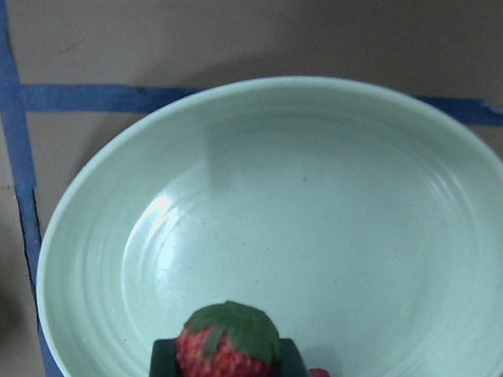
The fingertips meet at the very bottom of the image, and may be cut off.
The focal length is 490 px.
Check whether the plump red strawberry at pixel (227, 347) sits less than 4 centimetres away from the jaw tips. yes
